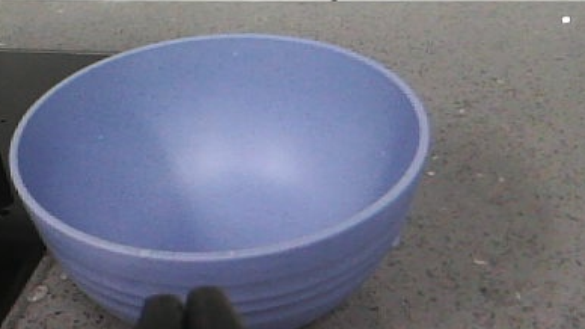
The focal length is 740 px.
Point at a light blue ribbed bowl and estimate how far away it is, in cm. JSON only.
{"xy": [220, 178], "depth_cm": 33.1}
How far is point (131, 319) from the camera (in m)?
0.237
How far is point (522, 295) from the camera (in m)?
0.277
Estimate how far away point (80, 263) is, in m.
0.227
